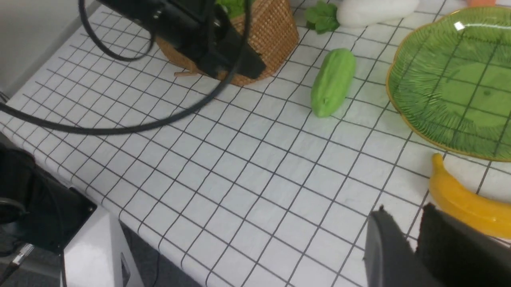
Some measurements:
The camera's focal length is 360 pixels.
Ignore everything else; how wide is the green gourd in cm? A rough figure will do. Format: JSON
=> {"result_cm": 5}
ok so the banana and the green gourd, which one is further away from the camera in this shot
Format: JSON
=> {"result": "green gourd"}
